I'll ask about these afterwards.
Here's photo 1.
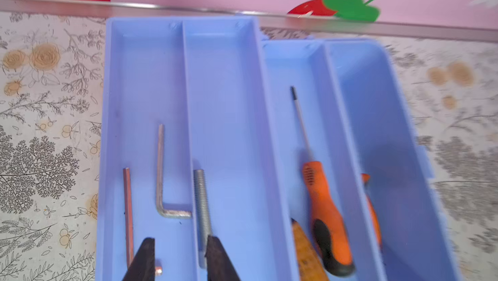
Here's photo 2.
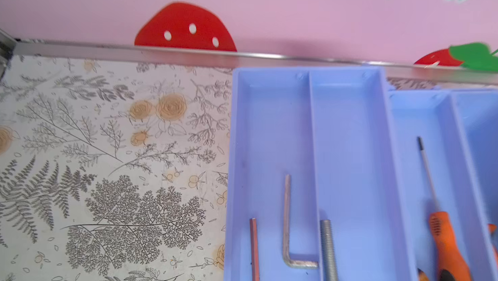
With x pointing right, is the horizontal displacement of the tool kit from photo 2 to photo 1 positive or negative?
Negative.
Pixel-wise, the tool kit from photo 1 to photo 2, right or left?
Right.
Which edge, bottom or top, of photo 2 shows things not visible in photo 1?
Top.
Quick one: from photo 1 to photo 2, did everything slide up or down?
Down.
